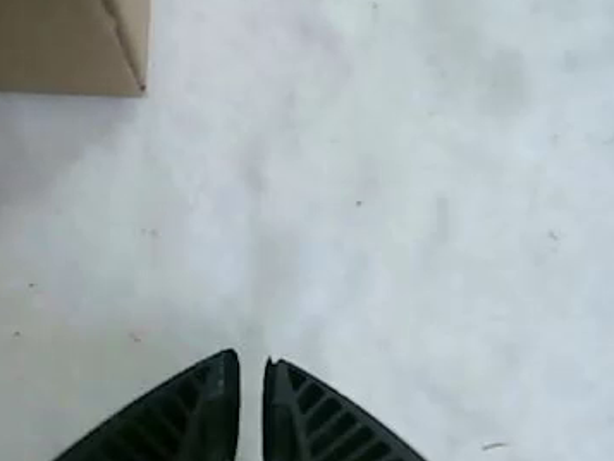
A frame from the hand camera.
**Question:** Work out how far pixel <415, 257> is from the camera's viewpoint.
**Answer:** approx. 0.155 m

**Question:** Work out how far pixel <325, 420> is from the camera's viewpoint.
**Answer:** approx. 0.117 m

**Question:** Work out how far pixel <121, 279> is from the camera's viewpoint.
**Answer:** approx. 0.149 m

